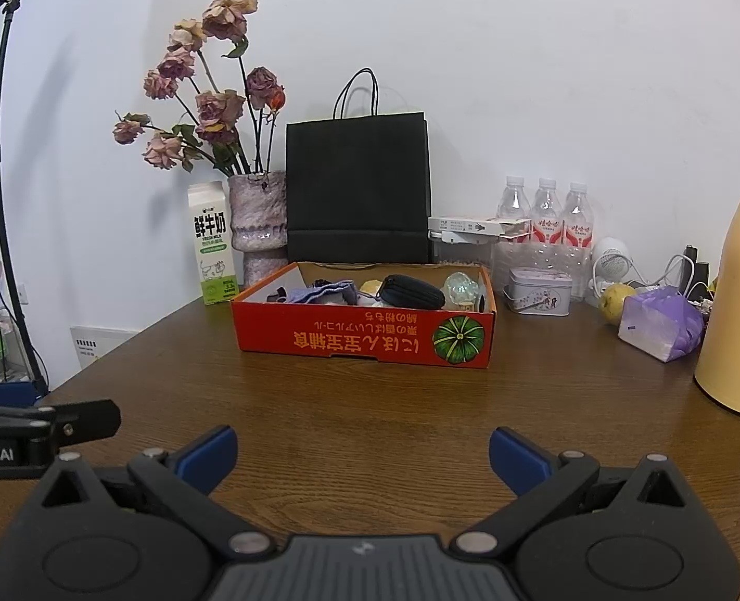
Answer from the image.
[request] Compute the depth difference, the spot at pixel column 106, row 191 minus the spot at pixel column 614, row 317.
[reply] 0.357 m
[request] I want to know how far the spot at pixel column 463, row 118 is from the camera.
[reply] 0.659 m
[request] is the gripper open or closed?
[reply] the gripper is open, with a wide gap between its two fingers.
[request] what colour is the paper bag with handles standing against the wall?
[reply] the paper bag is black.
[request] the depth at the spot at pixel column 141, row 335?
[reply] 0.571 m
[request] closer to camera: the spot at pixel column 594, row 197 or the black pouch at column 412, row 291?
[reply] the black pouch at column 412, row 291
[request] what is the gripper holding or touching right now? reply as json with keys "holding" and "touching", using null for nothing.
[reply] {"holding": null, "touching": null}
